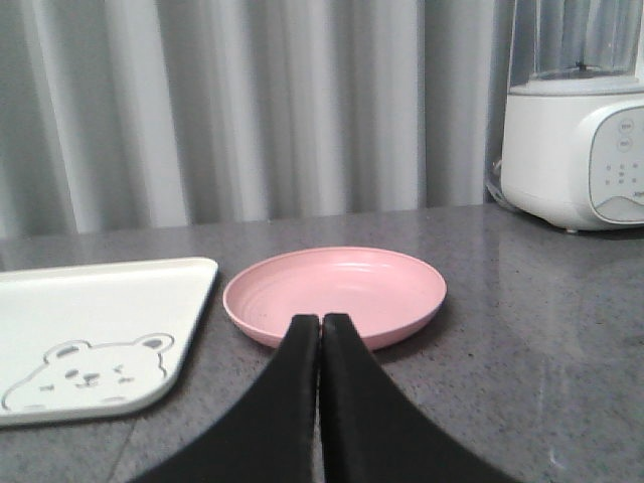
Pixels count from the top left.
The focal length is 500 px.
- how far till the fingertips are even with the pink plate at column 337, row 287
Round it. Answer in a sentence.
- It's 34 centimeters.
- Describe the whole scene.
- A pink round dish sits on a dark speckled countertop, beside a white board with a dark rim and a bear-shaped outline. A white appliance with a clear top stands at the back right, in front of a pale grey, vertically ridged backdrop. Dark gripper fingers reach in from the bottom of the view.
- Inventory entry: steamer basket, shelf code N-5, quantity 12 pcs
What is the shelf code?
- The shelf code is N-5.
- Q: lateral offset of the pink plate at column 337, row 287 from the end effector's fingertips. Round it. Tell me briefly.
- Should be 2 centimeters right.
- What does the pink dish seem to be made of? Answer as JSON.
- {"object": "pink dish", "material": "plastic"}
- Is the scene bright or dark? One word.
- Bright
